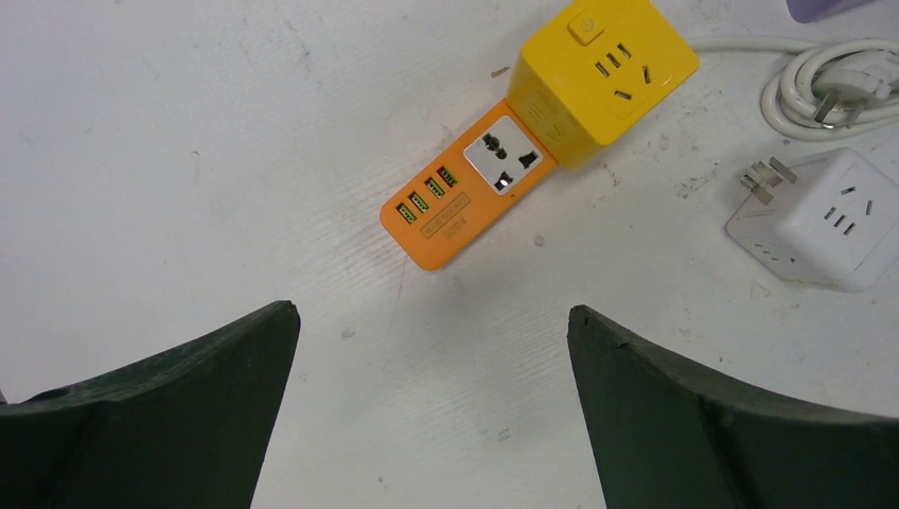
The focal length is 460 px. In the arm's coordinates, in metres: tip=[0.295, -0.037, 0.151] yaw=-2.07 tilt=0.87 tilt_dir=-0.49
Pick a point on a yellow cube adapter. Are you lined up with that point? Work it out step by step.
Yellow cube adapter: at (603, 63)
Going straight down, the gripper lands at: (444, 282)
Gap right in the image: about 0.072 m
Gap up in the image: about 0.102 m
Image right, in the arm's axes = (cos(yaw), sin(yaw)) = (cos(-2.07), sin(-2.07)) = (-0.479, -0.878)
Image up, in the arm's axes = (-sin(yaw), cos(yaw)) = (0.878, -0.479)
Move = gap right * image right + gap up * image up = 0.072 * (-0.479, -0.878) + 0.102 * (0.878, -0.479) = (0.055, -0.112) m
New position = tip + move = (0.295, -0.037) + (0.055, -0.112) = (0.350, -0.149) m
Distance to move = sqrt(0.055^2 + (-0.112)^2) = 0.125 m
Lined up (within 0.02 m)? 0.125 >= 0.02, so no
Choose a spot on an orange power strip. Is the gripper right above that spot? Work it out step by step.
Orange power strip: at (491, 167)
Going straight down, the gripper lands at: (444, 282)
Gap right in the image: about 0.028 m
Gap up in the image: about 0.069 m
Image right, in the arm's axes = (cos(yaw), sin(yaw)) = (cos(-2.07), sin(-2.07)) = (-0.479, -0.878)
Image up, in the arm's axes = (-sin(yaw), cos(yaw)) = (0.878, -0.479)
Move = gap right * image right + gap up * image up = 0.028 * (-0.479, -0.878) + 0.069 * (0.878, -0.479) = (0.047, -0.058) m
New position = tip + move = (0.295, -0.037) + (0.047, -0.058) = (0.342, -0.095) m
Distance to move = sqrt(0.047^2 + (-0.058)^2) = 0.075 m
Lined up (within 0.02 m)? 0.075 >= 0.02, so no
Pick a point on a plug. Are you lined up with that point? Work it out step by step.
Plug: at (815, 220)
Going straight down, the gripper lands at: (444, 282)
Gap right in the image: about 0.191 m
Gap up in the image: about 0.037 m
Image right, in the arm's axes = (cos(yaw), sin(yaw)) = (cos(-2.07), sin(-2.07)) = (-0.479, -0.878)
Image up, in the arm's axes = (-sin(yaw), cos(yaw)) = (0.878, -0.479)
Move = gap right * image right + gap up * image up = 0.191 * (-0.479, -0.878) + 0.037 * (0.878, -0.479) = (-0.059, -0.185) m
New position = tip + move = (0.295, -0.037) + (-0.059, -0.185) = (0.236, -0.222) m
Distance to move = sqrt((-0.059)^2 + (-0.185)^2) = 0.194 m
Lined up (within 0.02 m)? 0.194 >= 0.02, so no
